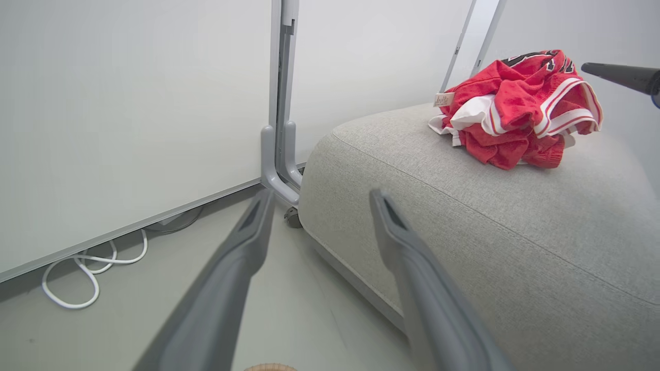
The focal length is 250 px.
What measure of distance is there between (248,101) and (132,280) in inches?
18.53

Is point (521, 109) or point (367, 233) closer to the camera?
point (521, 109)

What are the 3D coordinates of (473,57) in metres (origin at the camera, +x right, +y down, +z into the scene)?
(0.741, -0.628, 1.277)

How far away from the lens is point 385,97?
1.046 m

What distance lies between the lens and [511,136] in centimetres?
32.7

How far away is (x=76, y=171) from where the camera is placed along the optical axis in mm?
424

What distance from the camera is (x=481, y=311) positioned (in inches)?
11.93

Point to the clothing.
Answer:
(516, 108)

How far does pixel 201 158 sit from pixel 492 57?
1386 millimetres

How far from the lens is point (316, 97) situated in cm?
77.1

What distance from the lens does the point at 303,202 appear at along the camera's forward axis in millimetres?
531

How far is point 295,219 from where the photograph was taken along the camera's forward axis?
69.7 cm

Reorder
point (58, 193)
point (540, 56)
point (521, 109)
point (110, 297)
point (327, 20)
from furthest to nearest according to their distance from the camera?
point (327, 20) > point (110, 297) > point (58, 193) > point (540, 56) > point (521, 109)

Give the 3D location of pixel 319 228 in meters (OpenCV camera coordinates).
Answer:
(-0.022, 0.101, 0.507)

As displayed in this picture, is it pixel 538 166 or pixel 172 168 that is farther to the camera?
pixel 172 168

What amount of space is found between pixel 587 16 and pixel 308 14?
1.121 metres

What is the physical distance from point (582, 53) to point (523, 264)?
3.968 ft

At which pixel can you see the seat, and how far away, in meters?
(463, 215), 0.315 meters

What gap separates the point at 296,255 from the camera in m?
0.629
